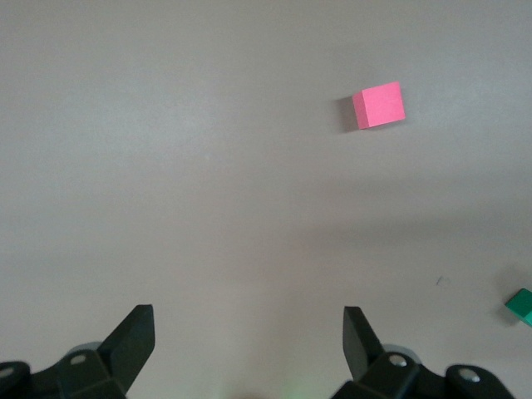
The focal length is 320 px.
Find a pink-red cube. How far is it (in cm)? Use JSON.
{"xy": [377, 104], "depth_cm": 50.6}
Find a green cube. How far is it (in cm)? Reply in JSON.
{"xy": [519, 303], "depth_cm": 60.7}
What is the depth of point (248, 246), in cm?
60.9
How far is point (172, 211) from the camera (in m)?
0.598
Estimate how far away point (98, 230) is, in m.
0.604
